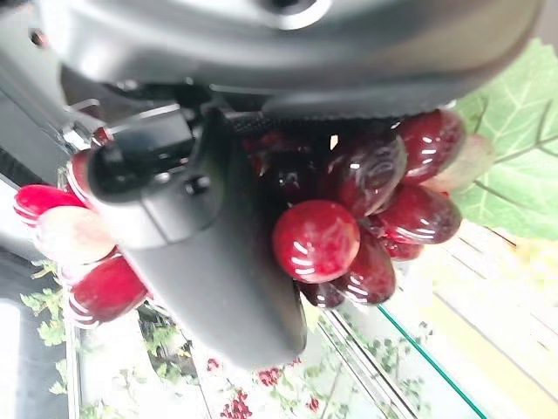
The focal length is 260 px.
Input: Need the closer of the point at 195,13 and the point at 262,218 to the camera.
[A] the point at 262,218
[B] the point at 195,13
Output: [B]
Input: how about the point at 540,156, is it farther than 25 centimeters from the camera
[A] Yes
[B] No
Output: [B]
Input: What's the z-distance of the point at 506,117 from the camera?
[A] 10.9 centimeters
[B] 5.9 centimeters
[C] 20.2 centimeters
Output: [A]
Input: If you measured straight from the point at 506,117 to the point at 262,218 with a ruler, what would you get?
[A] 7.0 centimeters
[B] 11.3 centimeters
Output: [B]
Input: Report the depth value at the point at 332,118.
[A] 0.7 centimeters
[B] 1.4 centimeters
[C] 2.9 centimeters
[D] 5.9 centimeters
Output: [D]
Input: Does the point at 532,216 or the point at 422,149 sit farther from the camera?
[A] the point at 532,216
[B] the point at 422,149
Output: [A]
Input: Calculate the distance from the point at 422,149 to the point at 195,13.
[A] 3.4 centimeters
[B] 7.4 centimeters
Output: [B]
